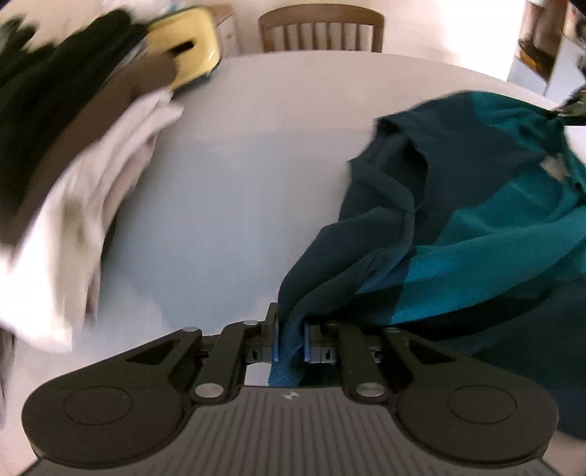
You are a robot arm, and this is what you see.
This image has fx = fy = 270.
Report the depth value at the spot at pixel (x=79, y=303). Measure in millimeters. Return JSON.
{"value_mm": 149}

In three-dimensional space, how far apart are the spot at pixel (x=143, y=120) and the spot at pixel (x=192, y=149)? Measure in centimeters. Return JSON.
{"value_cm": 7.2}

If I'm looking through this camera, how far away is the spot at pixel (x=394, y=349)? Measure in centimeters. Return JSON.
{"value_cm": 7.5}

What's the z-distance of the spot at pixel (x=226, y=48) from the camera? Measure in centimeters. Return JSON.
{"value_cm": 75.5}

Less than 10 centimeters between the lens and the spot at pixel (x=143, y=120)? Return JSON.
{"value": false}

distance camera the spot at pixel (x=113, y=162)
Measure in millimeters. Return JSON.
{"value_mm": 195}

